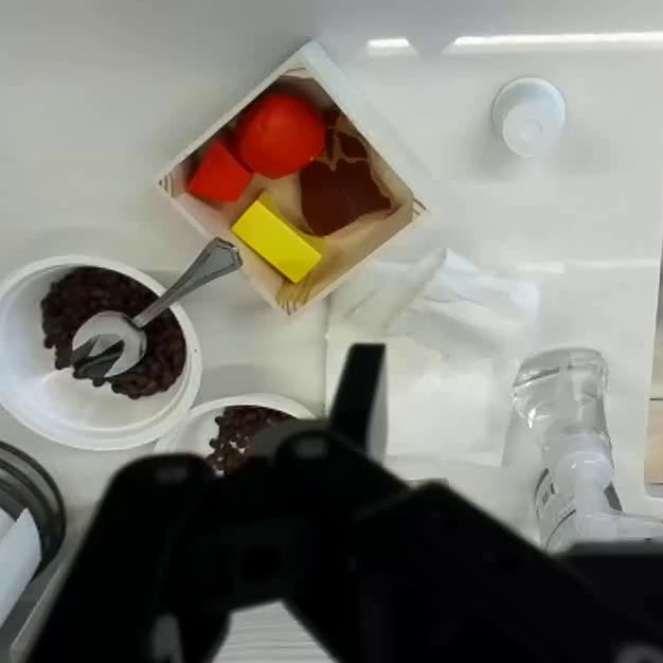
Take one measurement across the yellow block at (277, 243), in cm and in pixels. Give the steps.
Real size ≈ 6.1 cm
Edge pixels: (245, 213), (308, 271)
Size in pixels = sqrt((308 - 245)^2 + (271 - 213)^2) = 86 px
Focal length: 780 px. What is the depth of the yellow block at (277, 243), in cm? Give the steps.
Depth = focal length * real size / size in pixels = 780 * 6.1 / 86 = 55.3 cm
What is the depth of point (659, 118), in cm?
55.2
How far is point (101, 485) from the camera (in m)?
0.670
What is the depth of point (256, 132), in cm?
50.0
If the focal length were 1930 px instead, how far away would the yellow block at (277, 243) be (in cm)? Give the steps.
Depth = focal length * real size / size in pixels = 1930 * 6.1 / 86 = 136.9 cm
